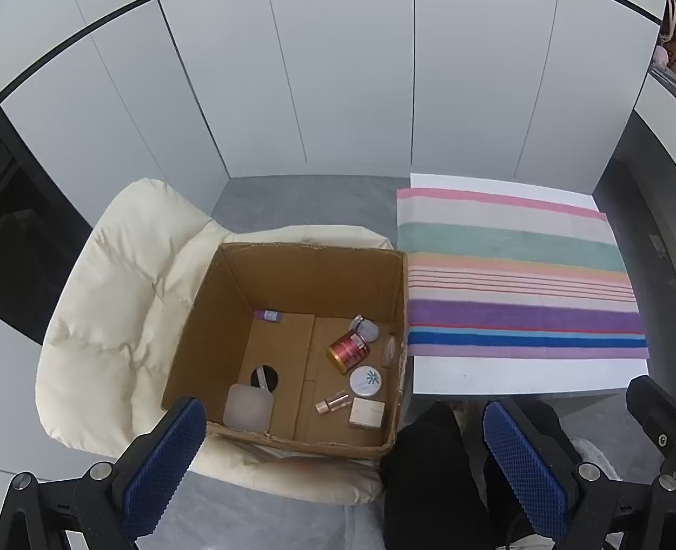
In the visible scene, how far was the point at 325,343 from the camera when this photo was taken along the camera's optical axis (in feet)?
2.043

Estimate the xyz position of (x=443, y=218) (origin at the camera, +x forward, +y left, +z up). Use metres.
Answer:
(0.715, -0.236, 0.130)

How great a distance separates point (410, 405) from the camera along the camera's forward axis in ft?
1.816

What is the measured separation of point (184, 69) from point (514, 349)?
1.470 meters

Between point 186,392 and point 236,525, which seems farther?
point 236,525

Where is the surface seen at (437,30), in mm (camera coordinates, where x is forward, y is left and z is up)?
(848, -318, 819)

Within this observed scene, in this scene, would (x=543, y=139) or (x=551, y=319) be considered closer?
(x=551, y=319)

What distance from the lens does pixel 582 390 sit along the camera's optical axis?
1.540 ft

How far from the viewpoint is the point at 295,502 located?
79.0 cm

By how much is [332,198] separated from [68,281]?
3.733ft

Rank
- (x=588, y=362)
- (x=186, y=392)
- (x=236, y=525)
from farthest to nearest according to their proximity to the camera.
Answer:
(x=236, y=525), (x=588, y=362), (x=186, y=392)

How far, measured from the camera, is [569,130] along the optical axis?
3.306 feet

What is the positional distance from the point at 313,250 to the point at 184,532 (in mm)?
998

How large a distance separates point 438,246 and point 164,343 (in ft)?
1.895

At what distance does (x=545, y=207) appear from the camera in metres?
0.710

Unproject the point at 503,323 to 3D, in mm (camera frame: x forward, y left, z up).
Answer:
(564, -311, -86)

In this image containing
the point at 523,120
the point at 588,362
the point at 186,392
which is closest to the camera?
the point at 186,392

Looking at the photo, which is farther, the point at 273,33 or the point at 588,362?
the point at 273,33

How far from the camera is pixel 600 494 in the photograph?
0.047 m

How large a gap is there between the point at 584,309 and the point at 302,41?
3.855 feet

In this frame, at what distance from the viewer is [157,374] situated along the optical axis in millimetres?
522

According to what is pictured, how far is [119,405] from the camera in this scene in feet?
1.335

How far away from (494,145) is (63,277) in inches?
63.80
